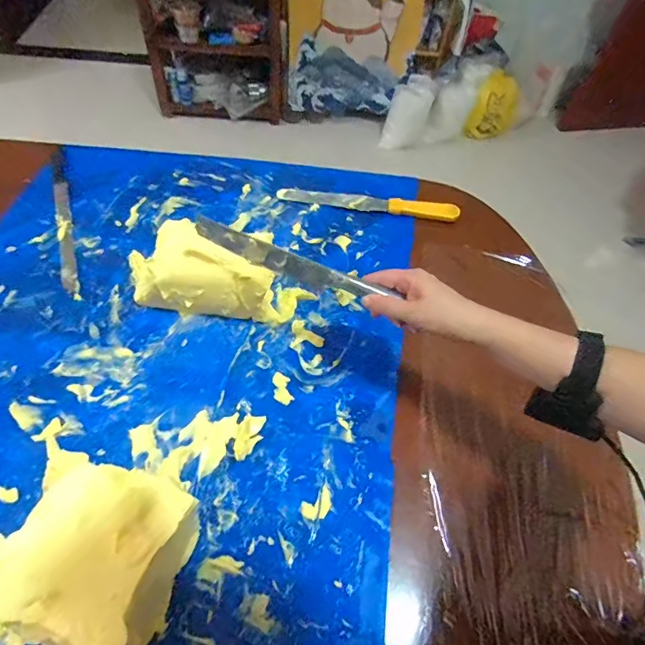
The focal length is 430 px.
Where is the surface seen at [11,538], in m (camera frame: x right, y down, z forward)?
(-0.267, 0.185, 0.367)

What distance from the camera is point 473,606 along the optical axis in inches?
17.94

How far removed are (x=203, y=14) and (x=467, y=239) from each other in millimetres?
1710

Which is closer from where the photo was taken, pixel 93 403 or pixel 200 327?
pixel 93 403

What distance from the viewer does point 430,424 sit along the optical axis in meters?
0.565

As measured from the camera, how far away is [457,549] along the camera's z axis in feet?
1.602

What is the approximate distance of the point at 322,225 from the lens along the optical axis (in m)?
0.750

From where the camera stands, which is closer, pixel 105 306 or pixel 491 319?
pixel 491 319

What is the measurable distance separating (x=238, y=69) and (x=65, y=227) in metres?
1.595

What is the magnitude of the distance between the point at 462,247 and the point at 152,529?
2.094 feet

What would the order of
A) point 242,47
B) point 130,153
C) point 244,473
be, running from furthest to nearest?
point 242,47 → point 130,153 → point 244,473

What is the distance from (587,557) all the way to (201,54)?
2178mm

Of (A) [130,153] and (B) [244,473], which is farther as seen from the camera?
(A) [130,153]

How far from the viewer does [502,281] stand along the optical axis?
767mm

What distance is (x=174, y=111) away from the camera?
83.36 inches

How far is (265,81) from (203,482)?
198.8 centimetres

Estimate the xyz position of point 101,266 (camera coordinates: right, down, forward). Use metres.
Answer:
(-0.340, -0.087, 0.656)

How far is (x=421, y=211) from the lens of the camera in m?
0.765

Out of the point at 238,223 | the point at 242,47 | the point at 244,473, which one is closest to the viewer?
the point at 244,473

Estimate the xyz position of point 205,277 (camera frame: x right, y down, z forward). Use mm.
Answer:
(-152, -58, 554)

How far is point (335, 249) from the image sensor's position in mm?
722

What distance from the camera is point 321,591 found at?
444mm

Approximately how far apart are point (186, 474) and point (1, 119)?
2568 mm
